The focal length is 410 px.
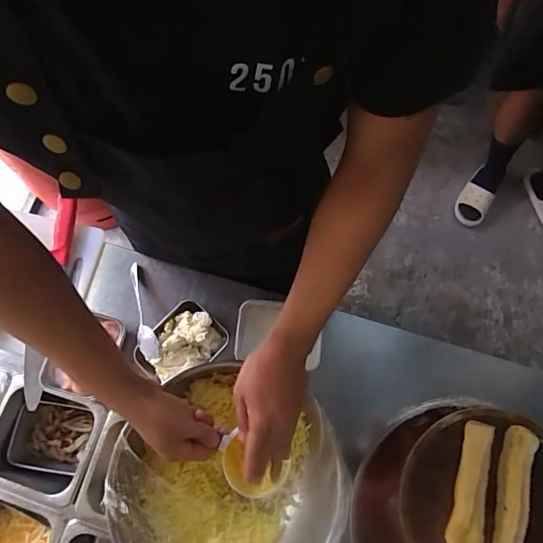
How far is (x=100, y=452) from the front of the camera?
65.4 centimetres

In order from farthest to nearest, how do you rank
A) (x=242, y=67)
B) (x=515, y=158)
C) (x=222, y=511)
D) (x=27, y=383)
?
(x=515, y=158) > (x=27, y=383) > (x=222, y=511) > (x=242, y=67)

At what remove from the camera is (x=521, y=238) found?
61.77 inches

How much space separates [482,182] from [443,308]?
51.3cm

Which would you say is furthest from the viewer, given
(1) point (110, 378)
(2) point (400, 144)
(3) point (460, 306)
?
(3) point (460, 306)

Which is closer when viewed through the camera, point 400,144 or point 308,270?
point 400,144

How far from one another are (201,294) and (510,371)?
54.8 centimetres

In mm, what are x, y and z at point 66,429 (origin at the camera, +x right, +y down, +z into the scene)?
(-368, 285, 738)

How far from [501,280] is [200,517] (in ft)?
4.576

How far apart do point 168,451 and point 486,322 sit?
1.308m

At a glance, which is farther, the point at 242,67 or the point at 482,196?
the point at 482,196

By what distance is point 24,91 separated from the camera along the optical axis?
24.2 centimetres

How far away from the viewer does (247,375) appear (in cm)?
50.7

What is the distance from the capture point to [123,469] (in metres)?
0.540

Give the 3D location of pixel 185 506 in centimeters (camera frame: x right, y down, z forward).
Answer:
(-12.4, 34.1, 59.4)

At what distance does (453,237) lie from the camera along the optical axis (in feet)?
5.346

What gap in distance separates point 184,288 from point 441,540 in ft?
1.745

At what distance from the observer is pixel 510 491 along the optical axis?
517 mm

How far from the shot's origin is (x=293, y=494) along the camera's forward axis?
2.068 ft

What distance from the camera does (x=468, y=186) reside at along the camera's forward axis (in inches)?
62.58

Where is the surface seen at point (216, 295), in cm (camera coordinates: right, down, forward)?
(-10.0, 4.3, 73.8)

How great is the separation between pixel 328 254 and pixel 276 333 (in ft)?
0.381

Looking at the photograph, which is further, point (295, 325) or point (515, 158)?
point (515, 158)
